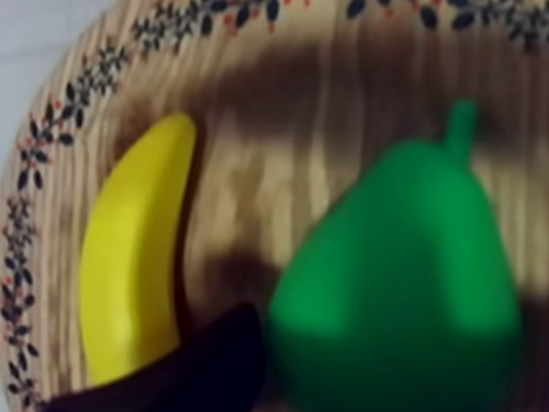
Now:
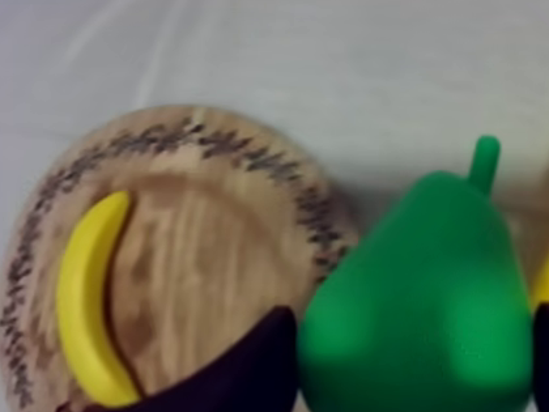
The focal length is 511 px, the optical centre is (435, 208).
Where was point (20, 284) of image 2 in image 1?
[20, 326]
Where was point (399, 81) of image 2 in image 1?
out of view
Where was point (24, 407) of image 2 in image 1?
out of view
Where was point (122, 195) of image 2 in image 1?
[176, 122]
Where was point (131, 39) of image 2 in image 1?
out of view
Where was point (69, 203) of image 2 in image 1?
[72, 164]
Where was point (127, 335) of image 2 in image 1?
hidden
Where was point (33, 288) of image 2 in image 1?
[42, 329]
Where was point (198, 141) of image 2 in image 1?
out of view
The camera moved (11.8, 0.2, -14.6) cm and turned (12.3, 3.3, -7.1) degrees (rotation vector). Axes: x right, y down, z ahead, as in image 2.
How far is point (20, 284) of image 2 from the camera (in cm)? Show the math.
In image 1: (20, 326)
Lens distortion: too large to triangulate
Depth ~ 28.3 cm
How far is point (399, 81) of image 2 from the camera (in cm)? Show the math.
In image 1: out of view, so can't triangulate
Depth ~ 32.7 cm
